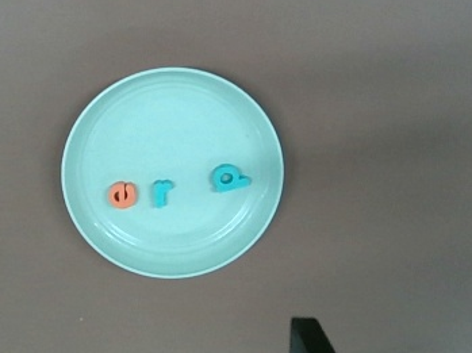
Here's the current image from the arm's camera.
Along the approach direction, how far must the gripper still advance to reach the blue plate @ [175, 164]? Round it.
Answer:
About 13in
